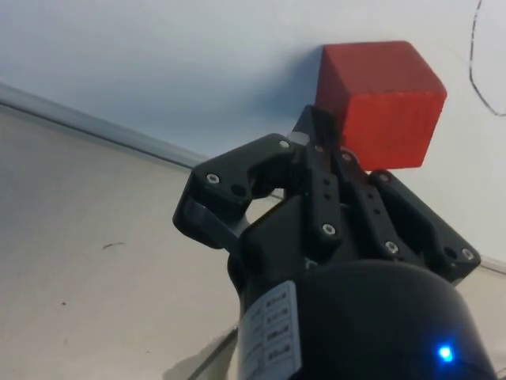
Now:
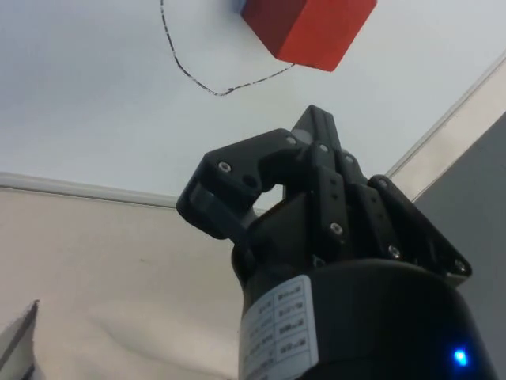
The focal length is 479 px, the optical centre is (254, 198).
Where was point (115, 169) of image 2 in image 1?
hidden
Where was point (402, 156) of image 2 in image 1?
out of view
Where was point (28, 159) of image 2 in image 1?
hidden
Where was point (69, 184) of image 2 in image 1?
hidden
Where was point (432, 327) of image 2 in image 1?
on the gripper
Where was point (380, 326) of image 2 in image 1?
on the gripper
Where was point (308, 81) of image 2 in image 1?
out of view
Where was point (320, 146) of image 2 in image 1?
moved
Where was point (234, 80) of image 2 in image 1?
out of view
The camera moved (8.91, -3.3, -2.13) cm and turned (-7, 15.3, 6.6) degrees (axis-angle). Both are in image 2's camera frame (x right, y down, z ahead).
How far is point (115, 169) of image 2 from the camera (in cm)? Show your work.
Match in image 1: hidden, so can't triangulate
Estimated depth ≈ 38.1 cm
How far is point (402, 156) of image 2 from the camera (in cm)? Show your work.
Match in image 1: out of view, so can't triangulate
Estimated depth ≈ 55.3 cm
